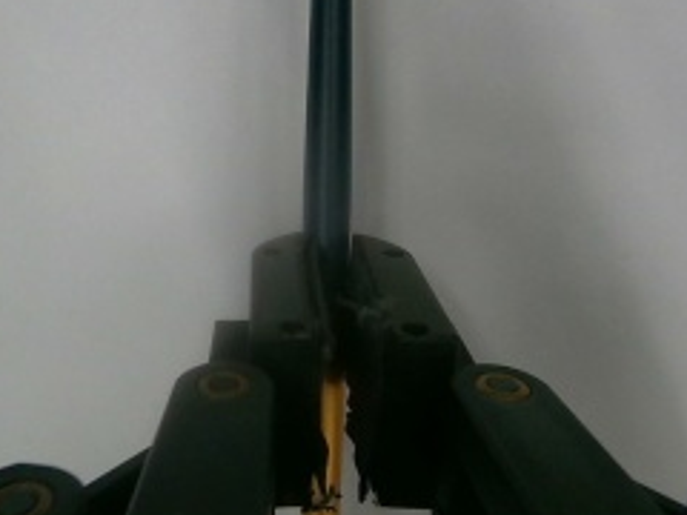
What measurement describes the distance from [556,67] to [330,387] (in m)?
0.09

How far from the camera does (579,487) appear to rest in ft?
0.19

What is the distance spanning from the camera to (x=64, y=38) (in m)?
0.12

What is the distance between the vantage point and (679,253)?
0.457 feet

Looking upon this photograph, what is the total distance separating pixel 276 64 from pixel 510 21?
0.164 feet

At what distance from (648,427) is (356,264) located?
8.2 cm

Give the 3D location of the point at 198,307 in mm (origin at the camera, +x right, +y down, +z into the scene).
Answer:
(-30, 10, 124)

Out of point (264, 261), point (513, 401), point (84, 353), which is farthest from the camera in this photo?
point (84, 353)

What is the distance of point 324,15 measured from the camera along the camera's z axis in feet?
0.30

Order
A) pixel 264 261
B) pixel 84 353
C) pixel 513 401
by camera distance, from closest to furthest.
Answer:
pixel 513 401, pixel 264 261, pixel 84 353

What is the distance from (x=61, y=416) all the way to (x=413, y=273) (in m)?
0.08

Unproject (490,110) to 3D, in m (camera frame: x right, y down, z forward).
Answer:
(0.030, -0.031, 0.134)

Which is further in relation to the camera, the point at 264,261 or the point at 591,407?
the point at 591,407

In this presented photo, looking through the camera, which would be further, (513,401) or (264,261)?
(264,261)

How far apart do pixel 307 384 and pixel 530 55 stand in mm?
93

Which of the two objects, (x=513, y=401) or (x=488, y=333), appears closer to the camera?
(x=513, y=401)

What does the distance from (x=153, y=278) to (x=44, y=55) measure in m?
0.05

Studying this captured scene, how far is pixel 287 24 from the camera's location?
5.04 inches

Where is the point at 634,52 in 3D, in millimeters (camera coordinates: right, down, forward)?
(60, -43, 139)

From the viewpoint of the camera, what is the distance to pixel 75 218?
0.12m

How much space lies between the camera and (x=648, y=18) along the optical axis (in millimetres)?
139

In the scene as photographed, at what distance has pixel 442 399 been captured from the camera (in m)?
0.08

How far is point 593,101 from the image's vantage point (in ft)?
0.45
